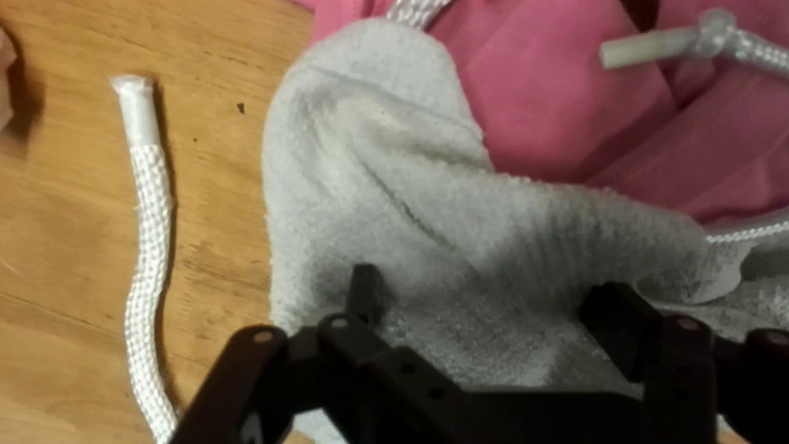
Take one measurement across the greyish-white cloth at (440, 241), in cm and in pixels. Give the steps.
True size ~ 14.0 cm
Opposite edges: (266, 120), (607, 357)
Size in the image = sqrt((607 - 266)**2 + (357 - 120)**2) = 415 px
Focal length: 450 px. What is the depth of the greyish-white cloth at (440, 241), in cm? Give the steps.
Distance from the camera = focal length * true size / size in the image = 450 * 14.0 / 415 = 15.2 cm
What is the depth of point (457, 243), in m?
0.148
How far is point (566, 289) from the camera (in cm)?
14.8
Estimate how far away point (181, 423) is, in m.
0.084
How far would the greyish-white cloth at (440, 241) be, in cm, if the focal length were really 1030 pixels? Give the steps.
Distance from the camera = focal length * true size / size in the image = 1030 * 14.0 / 415 = 34.7 cm
